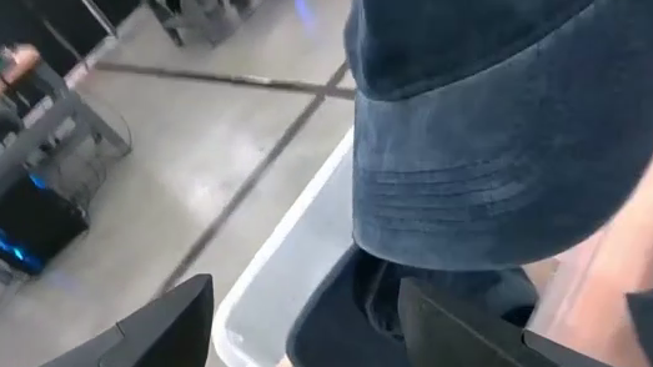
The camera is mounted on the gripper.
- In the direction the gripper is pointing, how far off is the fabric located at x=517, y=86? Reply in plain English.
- Along the tool axis, the fabric located at x=517, y=86 sits beyond the tool tip by 1.8 inches.
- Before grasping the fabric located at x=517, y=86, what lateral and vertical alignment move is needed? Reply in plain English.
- Aligning the claw with the fabric located at x=517, y=86 in the gripper's own frame takes 2.8 inches to the right and 2.1 inches up.
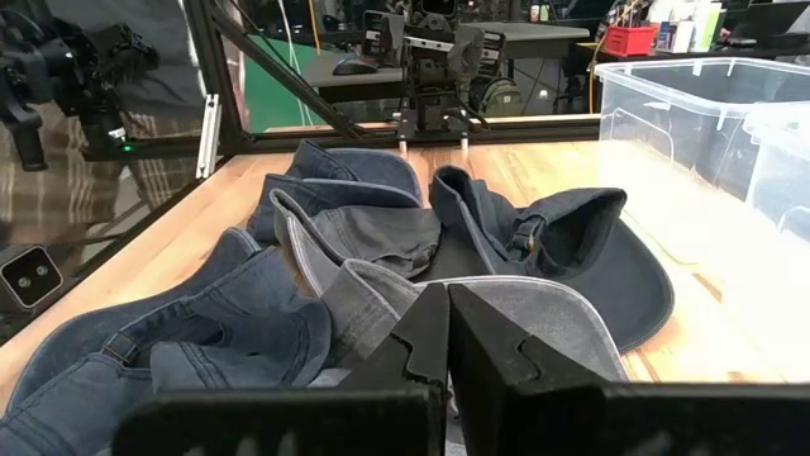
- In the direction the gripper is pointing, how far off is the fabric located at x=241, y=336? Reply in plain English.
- Along the tool axis, the fabric located at x=241, y=336 sits beyond the tool tip by 5.6 inches.
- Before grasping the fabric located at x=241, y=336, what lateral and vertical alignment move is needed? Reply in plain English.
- Aligning the claw with the fabric located at x=241, y=336 in the gripper's own frame takes 5.1 inches to the left and 4.5 inches down.
